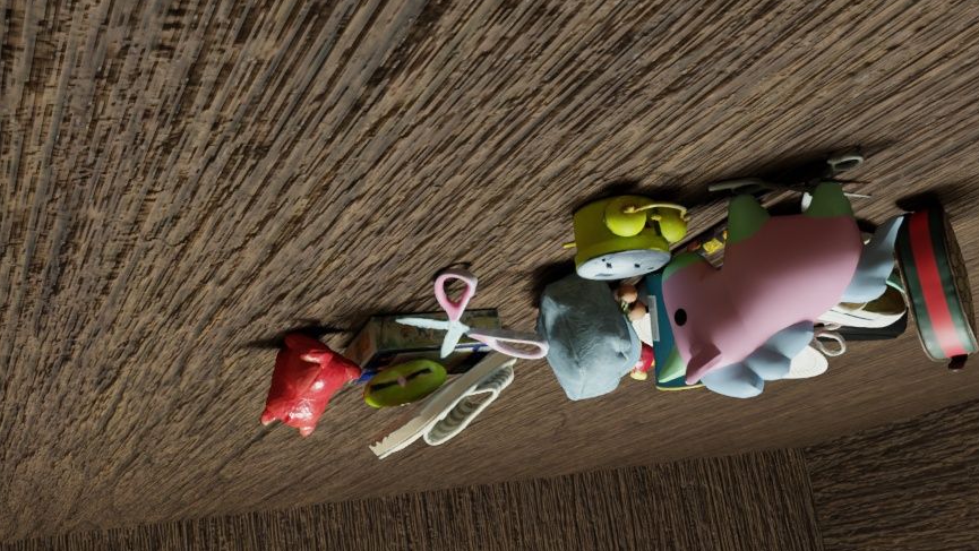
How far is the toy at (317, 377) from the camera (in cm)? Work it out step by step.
Edges: (305, 334), (265, 423)
Actual size across the view ~ 10.4 cm
Apparent size = sqrt((305 - 265)**2 + (423 - 334)**2) = 98 px
Focal length ~ 1040 px
Depth = focal length * actual size / apparent size = 1040 * 10.4 / 98 = 110.4 cm
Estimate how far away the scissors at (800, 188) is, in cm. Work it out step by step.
Edges: (708, 190), (865, 159)
Actual size across the view ~ 14.0 cm
Apparent size = sqrt((865 - 708)**2 + (190 - 159)**2) = 160 px
Depth = focal length * actual size / apparent size = 1040 * 14.0 / 160 = 91.0 cm
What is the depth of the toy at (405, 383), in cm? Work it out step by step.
Edges: (363, 397), (447, 371)
Actual size across the view ~ 9.6 cm
Apparent size = sqrt((447 - 363)**2 + (397 - 371)**2) = 88 px
Depth = focal length * actual size / apparent size = 1040 * 9.6 / 88 = 113.5 cm
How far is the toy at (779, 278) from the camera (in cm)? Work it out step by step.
Edges: (691, 384), (899, 217)
Actual size across the view ~ 22.9 cm
Apparent size = sqrt((899 - 691)**2 + (384 - 217)**2) = 267 px
Depth = focal length * actual size / apparent size = 1040 * 22.9 / 267 = 89.2 cm
